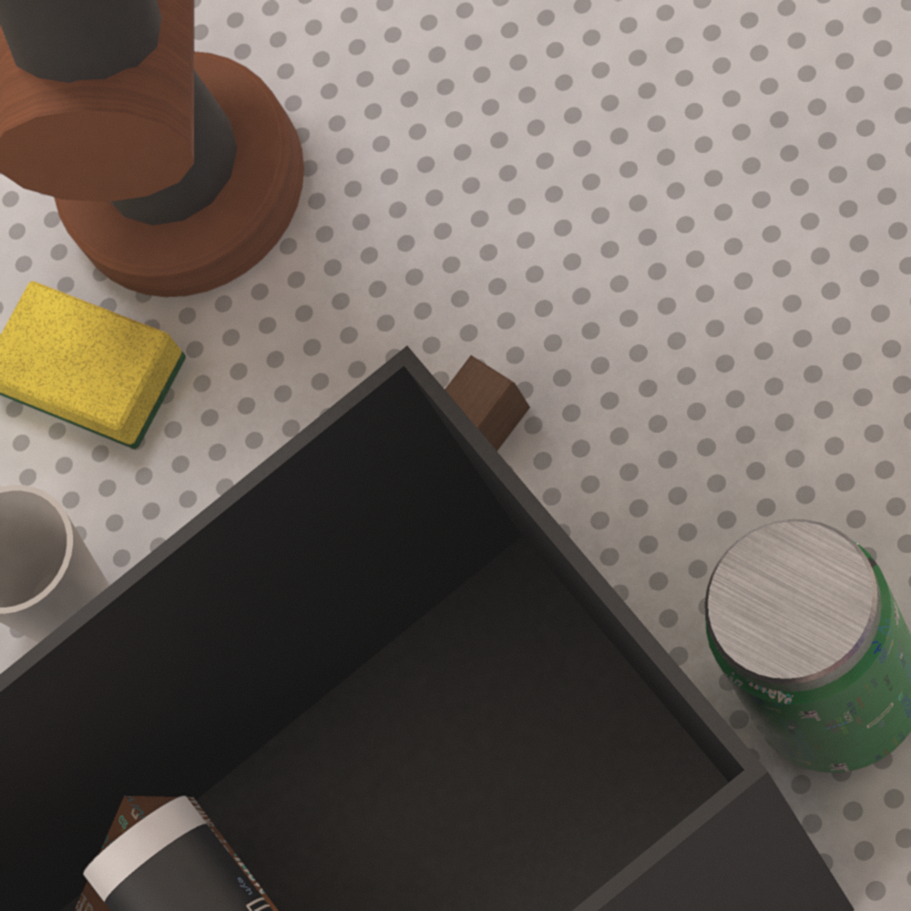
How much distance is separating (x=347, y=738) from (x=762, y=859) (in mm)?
288

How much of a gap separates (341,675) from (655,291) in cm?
24.9

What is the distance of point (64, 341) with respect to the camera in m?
1.97

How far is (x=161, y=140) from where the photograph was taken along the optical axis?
6.073ft

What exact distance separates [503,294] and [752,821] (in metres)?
0.42

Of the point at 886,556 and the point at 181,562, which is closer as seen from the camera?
the point at 181,562

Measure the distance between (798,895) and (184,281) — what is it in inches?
18.91

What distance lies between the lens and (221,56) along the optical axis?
2004 millimetres

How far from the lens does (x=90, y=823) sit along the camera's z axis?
1.83 metres

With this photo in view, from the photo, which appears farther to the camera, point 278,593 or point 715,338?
point 715,338

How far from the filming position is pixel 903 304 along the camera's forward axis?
1887 millimetres

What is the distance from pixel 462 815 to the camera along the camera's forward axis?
184.6 centimetres

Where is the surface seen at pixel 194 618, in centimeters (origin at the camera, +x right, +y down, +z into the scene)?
(-11.8, 7.4, 174.8)

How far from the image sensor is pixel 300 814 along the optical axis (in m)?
1.87

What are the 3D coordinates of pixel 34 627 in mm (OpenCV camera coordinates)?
(-206, 84, 1884)

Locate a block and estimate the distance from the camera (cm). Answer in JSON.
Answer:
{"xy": [488, 400], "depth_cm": 188.8}

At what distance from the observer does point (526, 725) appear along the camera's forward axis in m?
1.85

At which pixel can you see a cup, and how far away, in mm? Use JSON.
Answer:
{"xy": [39, 561], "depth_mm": 1938}
